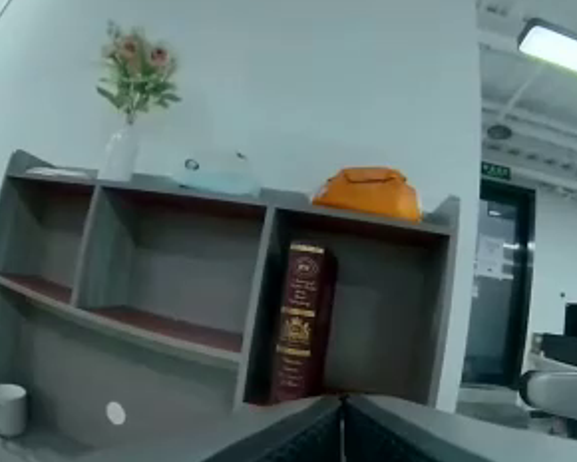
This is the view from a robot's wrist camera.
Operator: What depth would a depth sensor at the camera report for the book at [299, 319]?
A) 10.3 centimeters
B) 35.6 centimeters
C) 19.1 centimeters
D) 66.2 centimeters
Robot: B)
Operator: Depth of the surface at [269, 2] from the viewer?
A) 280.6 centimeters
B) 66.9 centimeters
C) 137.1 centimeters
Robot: B)
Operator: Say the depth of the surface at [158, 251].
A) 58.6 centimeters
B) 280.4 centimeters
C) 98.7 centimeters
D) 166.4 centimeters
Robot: A)
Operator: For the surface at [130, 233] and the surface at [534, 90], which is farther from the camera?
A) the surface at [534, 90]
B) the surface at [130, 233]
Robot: A)
